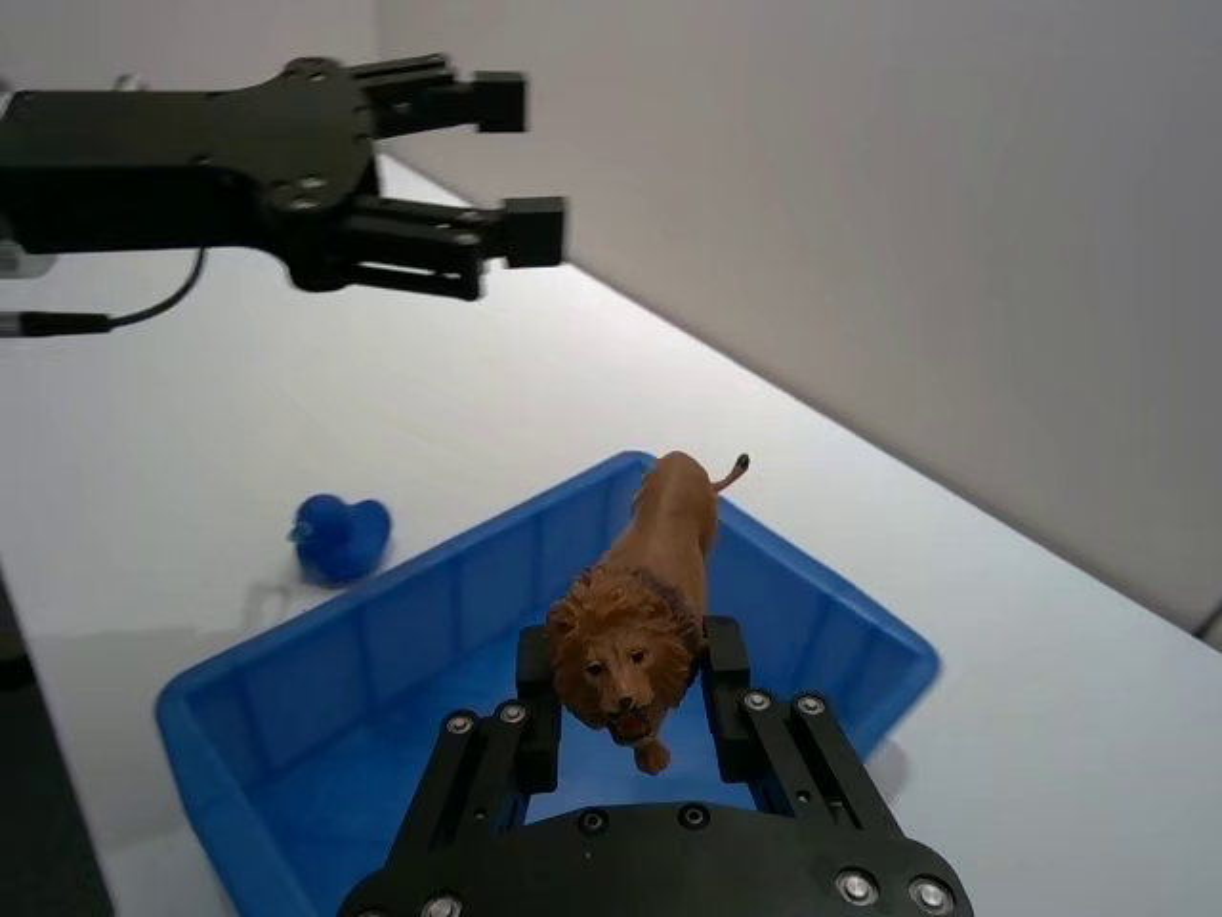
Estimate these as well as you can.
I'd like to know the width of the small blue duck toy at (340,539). Around 4.8 centimeters.
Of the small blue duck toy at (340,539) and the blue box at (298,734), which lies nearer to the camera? The blue box.
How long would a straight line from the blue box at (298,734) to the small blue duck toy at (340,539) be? Around 10.8 centimeters.
